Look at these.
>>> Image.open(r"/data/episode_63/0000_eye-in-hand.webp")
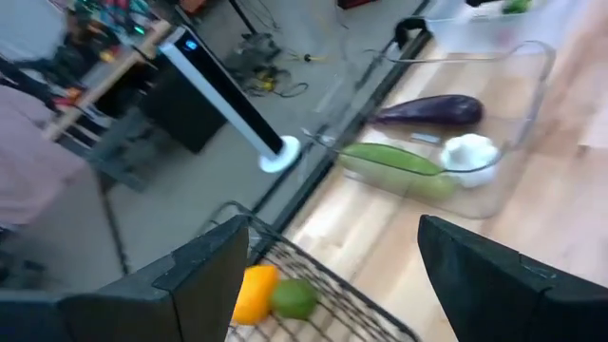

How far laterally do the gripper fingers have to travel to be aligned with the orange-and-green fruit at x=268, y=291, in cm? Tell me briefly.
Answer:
Should be 5.7 cm to the left.
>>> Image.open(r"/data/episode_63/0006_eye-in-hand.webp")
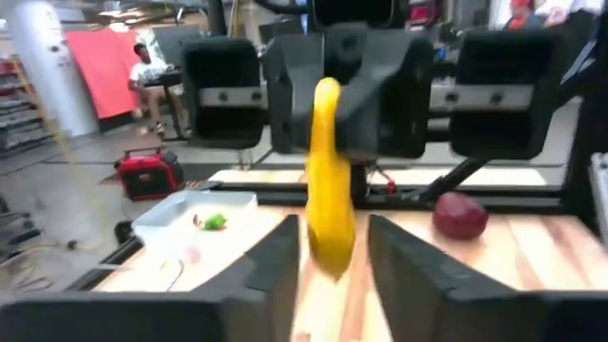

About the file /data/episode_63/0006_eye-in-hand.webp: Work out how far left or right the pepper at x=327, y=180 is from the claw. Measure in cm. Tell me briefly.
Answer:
Around 0.4 cm to the left.
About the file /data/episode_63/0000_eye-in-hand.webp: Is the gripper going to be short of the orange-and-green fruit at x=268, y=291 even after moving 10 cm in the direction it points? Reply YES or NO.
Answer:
YES
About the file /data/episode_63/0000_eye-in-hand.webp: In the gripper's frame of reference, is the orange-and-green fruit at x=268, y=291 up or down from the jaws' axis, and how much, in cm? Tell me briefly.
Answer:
Estimate: 20.6 cm down.
